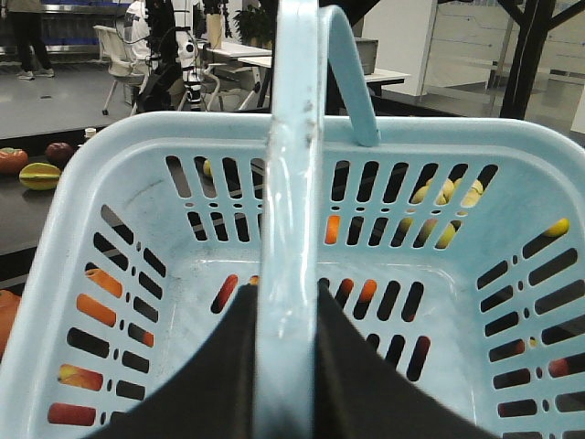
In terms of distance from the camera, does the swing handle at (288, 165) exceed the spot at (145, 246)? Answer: No
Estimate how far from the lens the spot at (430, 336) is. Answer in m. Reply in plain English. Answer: The camera is separated from the spot at (430, 336) by 0.317 metres.
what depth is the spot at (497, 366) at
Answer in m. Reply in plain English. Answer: Looking through the camera, the spot at (497, 366) is about 0.282 metres away.
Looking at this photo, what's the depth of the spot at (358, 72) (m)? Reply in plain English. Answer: The z-distance from the camera to the spot at (358, 72) is 0.187 metres.
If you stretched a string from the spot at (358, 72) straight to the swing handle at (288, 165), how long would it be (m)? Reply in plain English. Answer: distance from the spot at (358, 72) to the swing handle at (288, 165) is roughly 0.096 metres
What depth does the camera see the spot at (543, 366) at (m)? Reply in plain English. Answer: The depth of the spot at (543, 366) is 0.246 metres.
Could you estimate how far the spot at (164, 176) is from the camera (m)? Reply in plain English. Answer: Looking through the camera, the spot at (164, 176) is about 0.275 metres away.
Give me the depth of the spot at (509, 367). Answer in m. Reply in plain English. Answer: Looking through the camera, the spot at (509, 367) is about 0.271 metres away.
